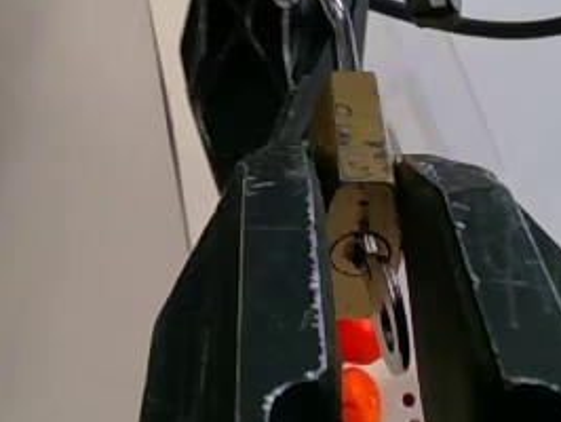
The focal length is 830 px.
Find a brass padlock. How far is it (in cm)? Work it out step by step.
Position in the image: (351, 148)
Edges: (340, 71), (376, 313)
Size in pixels = √((376 − 340)² + (313 − 71)²) = 245 px
True size ≈ 3.1 cm
Depth = focal length × true size / size in pixels = 830 × 3.1 / 245 = 10.5 cm
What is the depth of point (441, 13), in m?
0.18
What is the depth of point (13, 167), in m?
0.27
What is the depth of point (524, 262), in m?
0.07
